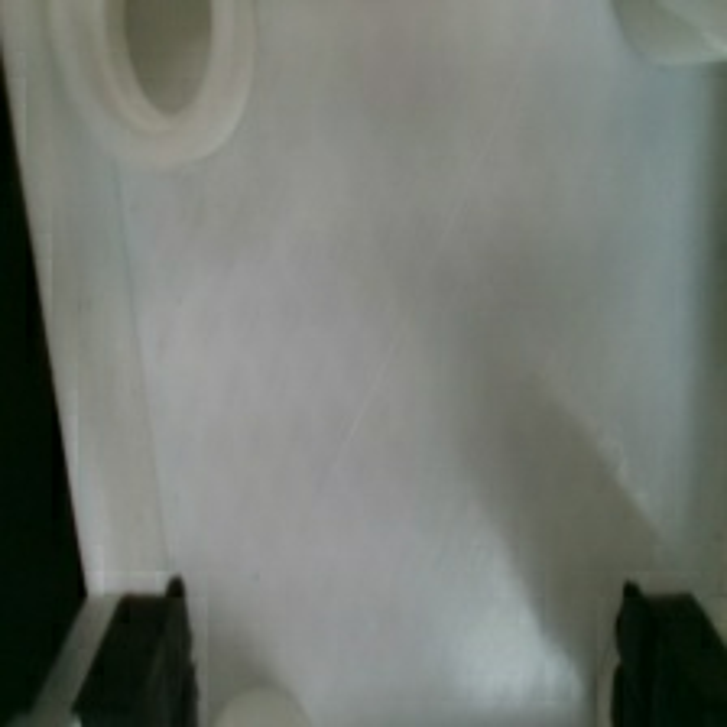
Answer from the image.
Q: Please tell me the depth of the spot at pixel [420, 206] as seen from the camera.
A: 12.4 centimeters
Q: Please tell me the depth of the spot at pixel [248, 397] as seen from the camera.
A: 13.0 centimeters
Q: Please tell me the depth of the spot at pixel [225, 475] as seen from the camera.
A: 13.2 centimeters
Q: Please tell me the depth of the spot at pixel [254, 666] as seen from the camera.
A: 14.1 centimeters
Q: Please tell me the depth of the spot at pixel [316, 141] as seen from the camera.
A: 12.1 centimeters
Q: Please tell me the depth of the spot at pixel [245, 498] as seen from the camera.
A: 13.4 centimeters
